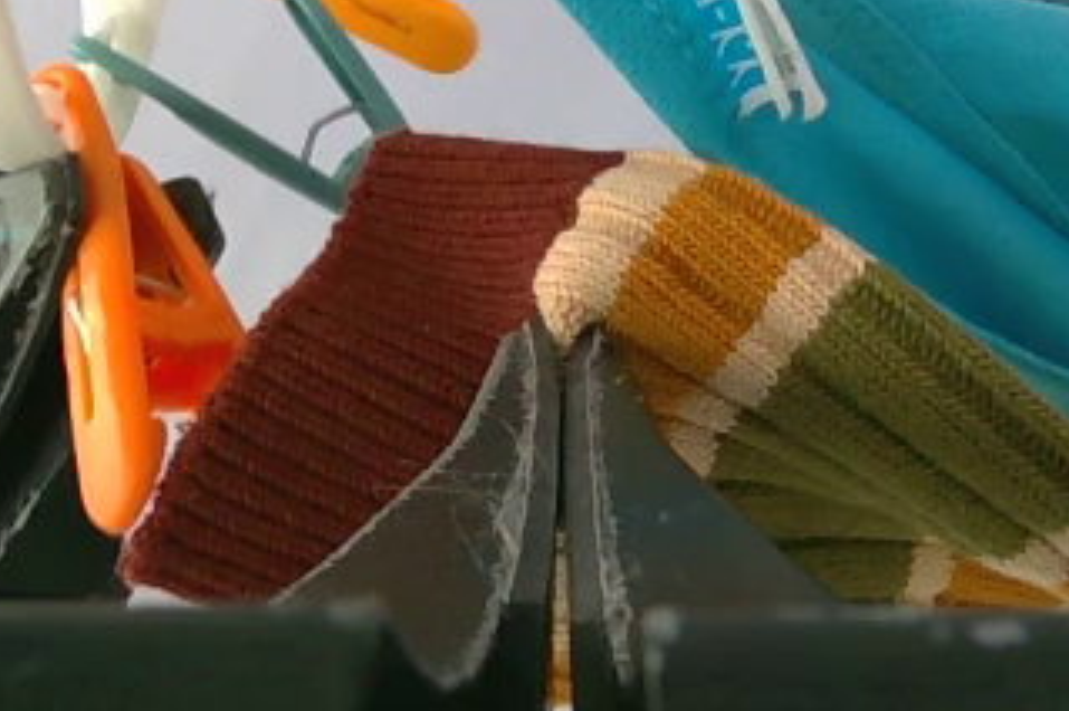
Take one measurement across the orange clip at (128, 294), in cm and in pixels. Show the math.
Actual size ≈ 2.1 cm
Edge pixels: (61, 301), (218, 285)
Size in pixels = √((218 − 61)² + (301 − 285)²) = 158 px
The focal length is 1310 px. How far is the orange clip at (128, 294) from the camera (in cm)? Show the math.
Depth = focal length × actual size / size in pixels = 1310 × 2.1 / 158 = 17.4 cm
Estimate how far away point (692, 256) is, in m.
0.14
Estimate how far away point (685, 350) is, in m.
0.14
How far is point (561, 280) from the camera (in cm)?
14.2
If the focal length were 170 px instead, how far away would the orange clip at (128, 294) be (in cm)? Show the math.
Depth = focal length × actual size / size in pixels = 170 × 2.1 / 158 = 2.3 cm
